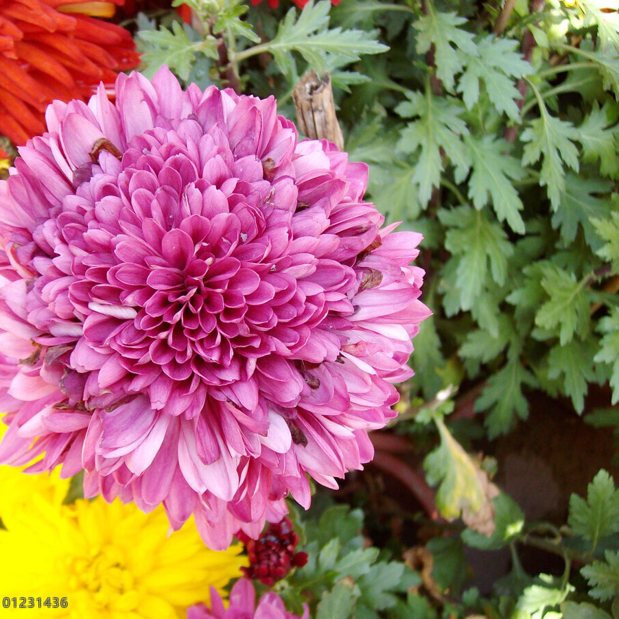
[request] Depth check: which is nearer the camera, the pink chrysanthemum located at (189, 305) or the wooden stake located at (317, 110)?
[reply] the pink chrysanthemum
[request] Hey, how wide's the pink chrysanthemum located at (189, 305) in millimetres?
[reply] roughly 99 millimeters
